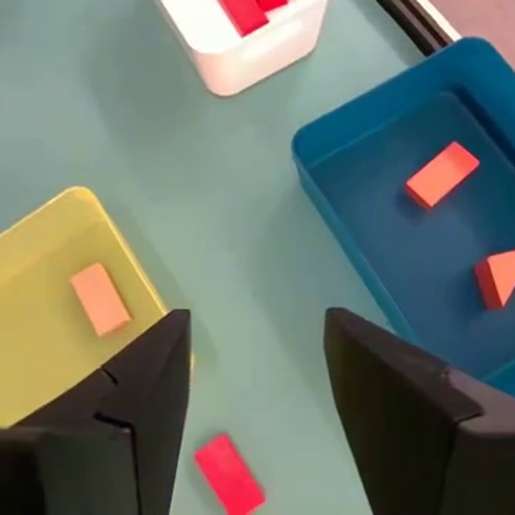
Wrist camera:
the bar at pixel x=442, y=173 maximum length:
0.06 m
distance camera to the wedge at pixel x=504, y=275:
0.37 m
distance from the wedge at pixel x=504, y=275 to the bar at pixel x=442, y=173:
0.10 m
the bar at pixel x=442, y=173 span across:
0.03 m
